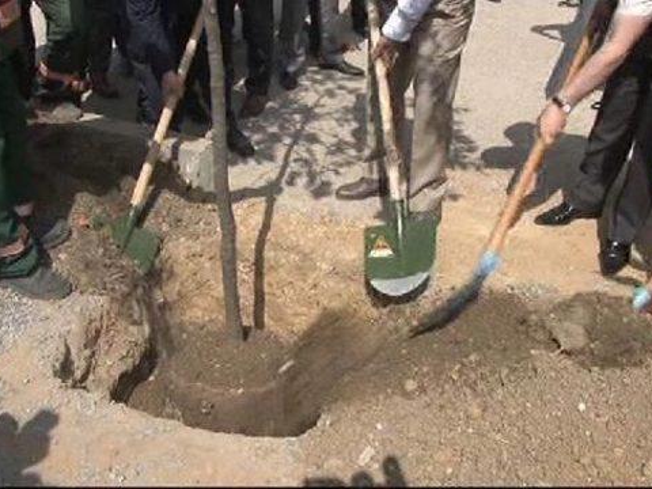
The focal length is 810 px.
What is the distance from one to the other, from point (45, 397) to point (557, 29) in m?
6.47

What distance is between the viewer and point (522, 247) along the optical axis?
483 cm

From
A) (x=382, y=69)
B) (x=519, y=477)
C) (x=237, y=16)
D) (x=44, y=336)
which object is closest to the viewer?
(x=519, y=477)

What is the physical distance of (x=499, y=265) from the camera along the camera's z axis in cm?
456

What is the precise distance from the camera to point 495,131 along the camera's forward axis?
20.6 feet

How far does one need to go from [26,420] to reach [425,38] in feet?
9.29

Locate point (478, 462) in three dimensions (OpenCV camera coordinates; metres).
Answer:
(0.60, 0.86, 3.21)

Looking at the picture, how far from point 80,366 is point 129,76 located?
11.3 ft

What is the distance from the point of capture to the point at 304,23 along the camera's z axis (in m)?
7.32

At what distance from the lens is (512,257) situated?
471cm

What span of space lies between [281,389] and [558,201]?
7.78ft

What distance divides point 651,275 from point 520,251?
0.74 meters

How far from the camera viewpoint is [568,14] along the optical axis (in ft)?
27.8

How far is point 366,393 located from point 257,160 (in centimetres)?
227

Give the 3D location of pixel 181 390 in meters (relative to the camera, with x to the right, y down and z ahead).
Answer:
(-0.73, 0.73, 4.07)

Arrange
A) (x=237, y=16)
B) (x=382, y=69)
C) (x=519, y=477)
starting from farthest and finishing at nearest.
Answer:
(x=237, y=16), (x=382, y=69), (x=519, y=477)

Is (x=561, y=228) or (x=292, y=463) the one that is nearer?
(x=292, y=463)

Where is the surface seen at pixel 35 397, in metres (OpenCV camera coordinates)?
(-1.25, 0.66, 3.50)

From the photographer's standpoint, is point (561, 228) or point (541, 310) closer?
point (541, 310)

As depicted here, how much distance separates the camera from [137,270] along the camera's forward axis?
4.53m

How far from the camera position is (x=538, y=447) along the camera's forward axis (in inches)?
130

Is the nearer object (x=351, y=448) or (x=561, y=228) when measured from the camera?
(x=351, y=448)

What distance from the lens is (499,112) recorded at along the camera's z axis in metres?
6.56
